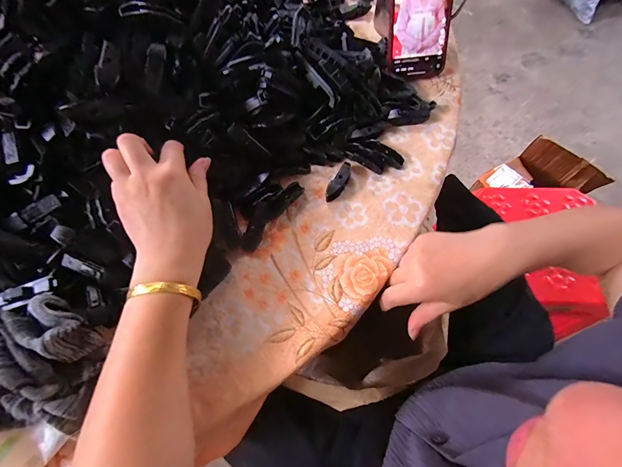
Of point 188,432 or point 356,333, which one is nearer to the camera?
point 188,432

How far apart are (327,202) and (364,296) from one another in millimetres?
112

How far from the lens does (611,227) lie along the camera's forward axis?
310 mm

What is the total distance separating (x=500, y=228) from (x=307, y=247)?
0.19m

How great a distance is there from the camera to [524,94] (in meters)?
1.43

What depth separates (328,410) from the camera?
0.48 meters

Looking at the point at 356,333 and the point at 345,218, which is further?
the point at 356,333

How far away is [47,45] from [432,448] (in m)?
0.49

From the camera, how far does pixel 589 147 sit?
1.38 m

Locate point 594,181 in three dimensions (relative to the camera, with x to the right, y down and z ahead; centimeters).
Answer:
(90.7, -16.8, 98.7)

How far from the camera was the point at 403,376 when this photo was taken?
0.44m

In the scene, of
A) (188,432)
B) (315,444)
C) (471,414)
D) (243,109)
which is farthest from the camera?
(315,444)

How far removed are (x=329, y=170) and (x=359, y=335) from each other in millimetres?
306

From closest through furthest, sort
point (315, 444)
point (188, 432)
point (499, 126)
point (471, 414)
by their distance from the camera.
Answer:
1. point (188, 432)
2. point (471, 414)
3. point (315, 444)
4. point (499, 126)

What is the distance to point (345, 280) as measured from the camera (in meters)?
0.32

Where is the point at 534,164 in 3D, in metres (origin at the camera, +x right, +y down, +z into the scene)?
(0.761, -0.234, 1.050)

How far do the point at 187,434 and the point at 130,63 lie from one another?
333 millimetres

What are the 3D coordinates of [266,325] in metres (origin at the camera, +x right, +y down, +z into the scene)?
(-0.043, 0.089, 0.298)

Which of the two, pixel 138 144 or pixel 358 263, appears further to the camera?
pixel 358 263

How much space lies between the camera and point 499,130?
134.4 cm

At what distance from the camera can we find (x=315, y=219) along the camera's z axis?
0.34 meters

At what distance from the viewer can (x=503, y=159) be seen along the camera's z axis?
1299mm

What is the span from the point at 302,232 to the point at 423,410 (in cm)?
22.0
